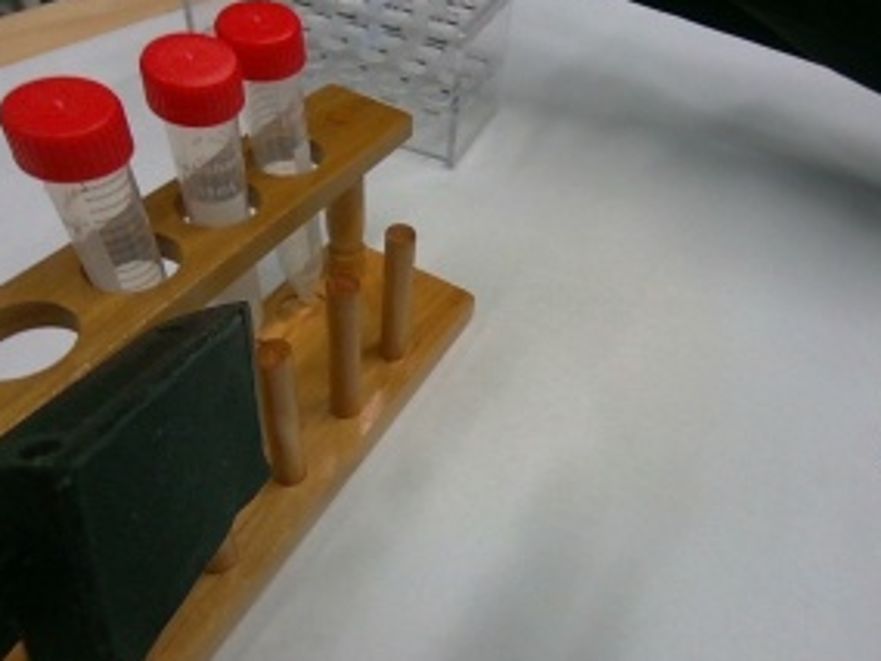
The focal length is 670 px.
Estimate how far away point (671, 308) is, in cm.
31.1
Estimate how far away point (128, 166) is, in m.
0.140
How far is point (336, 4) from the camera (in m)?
0.326
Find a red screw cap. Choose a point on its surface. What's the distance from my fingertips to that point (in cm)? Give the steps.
Where the fingertips would meet: at (573, 346), depth ≈ 11.2 cm
Red screw cap: at (259, 23), depth ≈ 16.5 cm
Forward = object depth - fingertip depth = 16.5 - 11.2 = 5.3 cm
Right of the fingertips ≈ -7.2 cm
Down from the fingertips ≈ -7.7 cm
Total distance = √(forward² + right² + down²) = √(5.3² + (-7.2)² + (-7.7)²) = 11.8 cm
